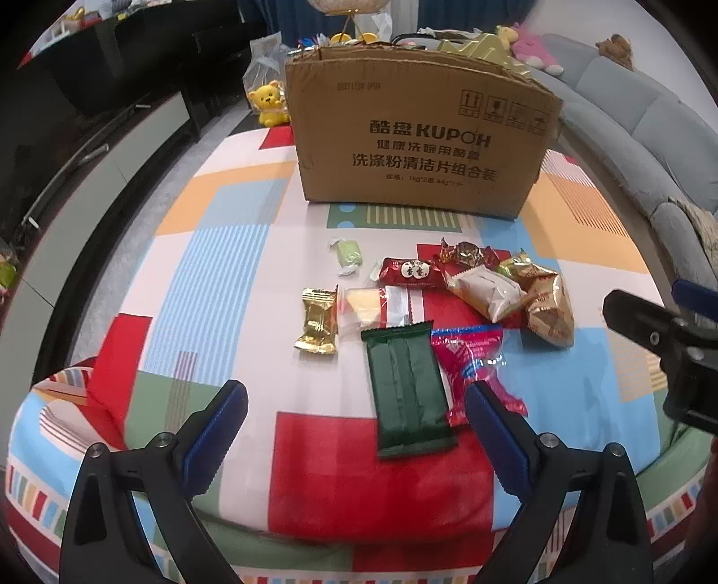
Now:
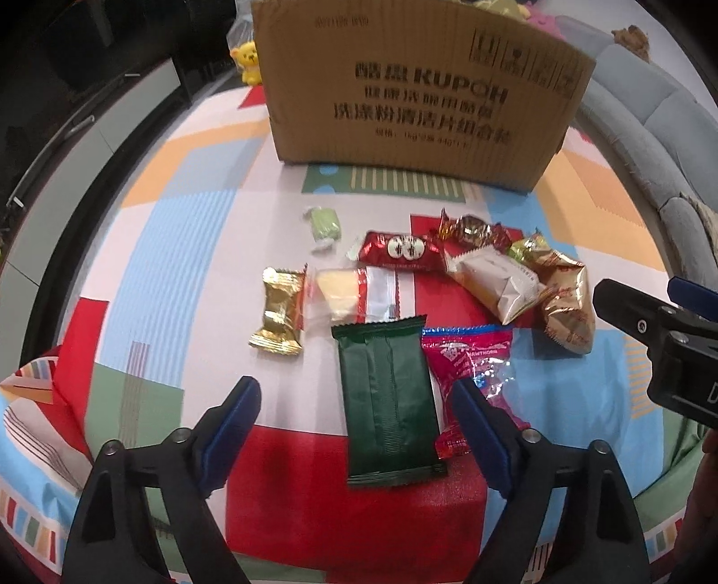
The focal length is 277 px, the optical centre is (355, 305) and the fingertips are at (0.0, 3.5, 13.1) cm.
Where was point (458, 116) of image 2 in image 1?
[452, 161]
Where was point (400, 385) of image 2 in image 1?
[416, 374]
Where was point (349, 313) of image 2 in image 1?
[374, 321]
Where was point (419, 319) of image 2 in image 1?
[428, 324]
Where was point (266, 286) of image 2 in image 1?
[305, 303]
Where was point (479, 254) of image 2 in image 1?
[473, 272]
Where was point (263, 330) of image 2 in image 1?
[305, 336]
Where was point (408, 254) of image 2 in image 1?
[417, 274]
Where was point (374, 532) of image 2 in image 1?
[401, 498]
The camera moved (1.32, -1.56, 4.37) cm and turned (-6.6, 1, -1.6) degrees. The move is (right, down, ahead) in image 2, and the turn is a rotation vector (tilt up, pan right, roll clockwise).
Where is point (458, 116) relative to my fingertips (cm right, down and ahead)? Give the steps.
Match in image 1: (452, 161)
Lens distortion: too large to triangulate
Depth by eye ~ 15.0 cm
Right of the camera ~ 7.1 cm
Down from the camera ~ -13.1 cm
Offset = (right, down, depth) - fingertips = (7.1, -13.1, 15.0) - (0.0, 3.5, 13.1) = (7.1, -16.6, 1.9) cm
Between the fingers? no
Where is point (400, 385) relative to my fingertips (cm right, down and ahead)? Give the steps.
Match in image 1: (416, 374)
Lens distortion: small
With the camera's turn undone = (416, 374) rotated by (6.6, -1, 1.6) degrees = (408, 342)
Parallax in y = 342 - 385 = -43 px
Pixels from centre = 342 - 305 = 37 px
Depth = (focal length * move down - pixels from centre * move ahead) / parallax = (277 * (-1.56) - 37 * 4.37) / (-43) = (-432.12 - 161.69) / (-43) = -593.81 / (-43) = 13.8 cm
Right of the camera = (x - centre x) * depth / focal length = (400 - 355) * 13.8 / 277 = 2.2 cm
Down from the camera = (y - centre y) * depth / focal length = (385 - 305) * 13.8 / 277 = 4.0 cm
Offset = (right, down, depth) - fingertips = (2.2, 4.0, 13.8) - (0.0, 3.5, 13.1) = (2.2, 0.5, 0.7) cm
Between the fingers? maybe
